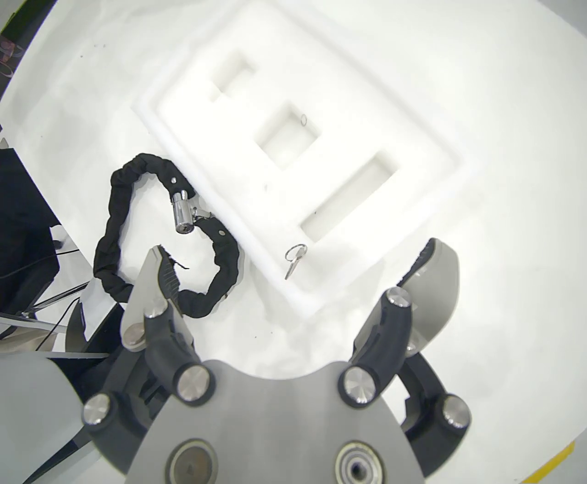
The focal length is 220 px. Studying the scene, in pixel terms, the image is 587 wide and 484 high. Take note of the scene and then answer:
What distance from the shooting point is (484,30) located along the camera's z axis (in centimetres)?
19.2

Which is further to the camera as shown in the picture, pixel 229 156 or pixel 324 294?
pixel 229 156

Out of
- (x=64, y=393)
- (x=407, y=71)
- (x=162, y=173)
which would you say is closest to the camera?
(x=407, y=71)

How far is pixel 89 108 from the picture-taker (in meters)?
0.315

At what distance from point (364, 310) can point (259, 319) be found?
118 millimetres

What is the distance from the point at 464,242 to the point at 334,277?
0.135 metres

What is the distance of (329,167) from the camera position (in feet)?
0.661

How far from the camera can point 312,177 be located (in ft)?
0.672

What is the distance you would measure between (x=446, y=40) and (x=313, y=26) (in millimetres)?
139

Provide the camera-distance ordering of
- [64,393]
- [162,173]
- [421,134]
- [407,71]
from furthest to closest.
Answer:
[64,393]
[162,173]
[407,71]
[421,134]

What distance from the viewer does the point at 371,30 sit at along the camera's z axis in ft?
0.724

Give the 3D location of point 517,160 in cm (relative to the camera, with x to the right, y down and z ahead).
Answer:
(22.5, -7.3, 19.1)

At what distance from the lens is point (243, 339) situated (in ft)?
0.846

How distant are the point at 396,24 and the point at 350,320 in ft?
1.047

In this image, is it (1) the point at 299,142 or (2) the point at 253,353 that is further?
(2) the point at 253,353

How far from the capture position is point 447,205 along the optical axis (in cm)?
20.8

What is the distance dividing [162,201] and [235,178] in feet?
0.417

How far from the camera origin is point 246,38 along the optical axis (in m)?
0.214

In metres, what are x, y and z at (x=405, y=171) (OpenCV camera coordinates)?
(0.105, -0.056, 0.185)

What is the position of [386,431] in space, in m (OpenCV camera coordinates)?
(0.027, 0.050, 0.054)

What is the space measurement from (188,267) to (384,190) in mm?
238

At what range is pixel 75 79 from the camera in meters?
0.324

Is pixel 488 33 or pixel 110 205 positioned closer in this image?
pixel 488 33
